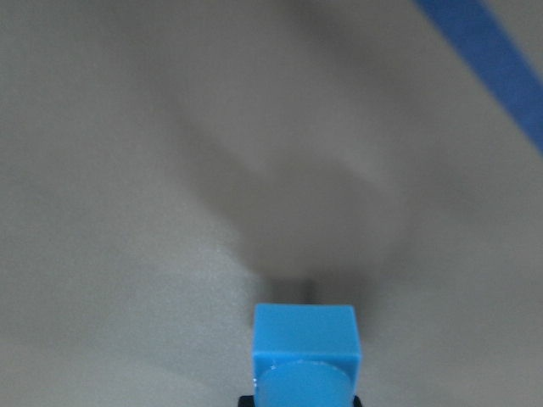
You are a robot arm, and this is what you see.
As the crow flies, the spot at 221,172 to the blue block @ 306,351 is 2.3 inches.
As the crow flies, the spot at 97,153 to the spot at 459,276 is 4.9 inches.
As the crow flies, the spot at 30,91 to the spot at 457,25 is 4.4 inches.
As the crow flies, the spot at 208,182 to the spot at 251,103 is 1.1 inches.
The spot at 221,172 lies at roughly 4.7 inches from the camera.
